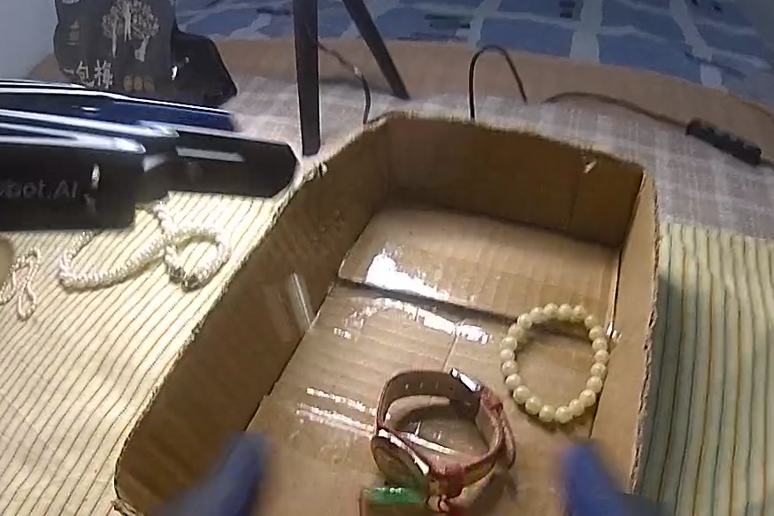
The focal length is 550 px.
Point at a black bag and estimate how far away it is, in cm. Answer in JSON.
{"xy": [121, 37], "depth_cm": 43.5}
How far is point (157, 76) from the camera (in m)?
0.43
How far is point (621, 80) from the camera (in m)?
0.48
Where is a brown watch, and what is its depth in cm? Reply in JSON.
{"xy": [475, 401], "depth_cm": 24.1}
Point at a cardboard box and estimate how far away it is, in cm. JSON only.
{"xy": [426, 234], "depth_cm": 33.0}
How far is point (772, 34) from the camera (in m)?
1.22
